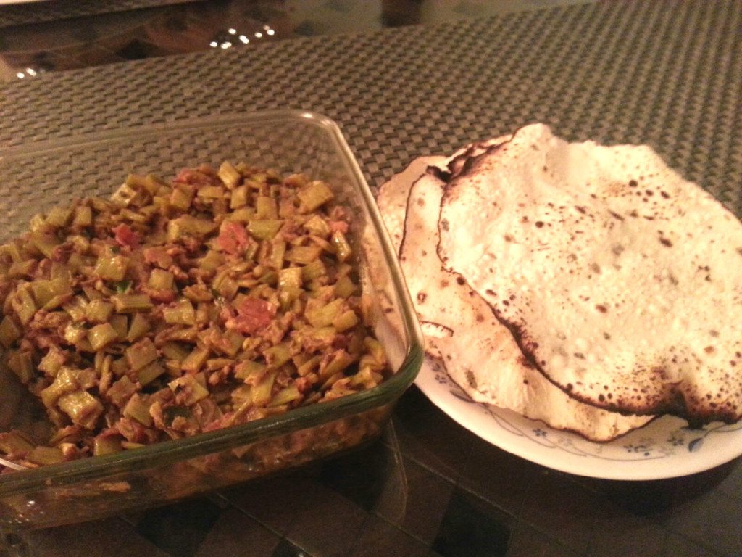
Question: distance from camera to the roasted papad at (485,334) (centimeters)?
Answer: Roughly 40.8cm from the viewpoint.

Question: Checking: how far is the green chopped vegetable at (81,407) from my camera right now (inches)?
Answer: The depth is 15.0in.

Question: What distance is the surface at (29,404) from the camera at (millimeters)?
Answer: Roughly 401mm from the viewpoint.

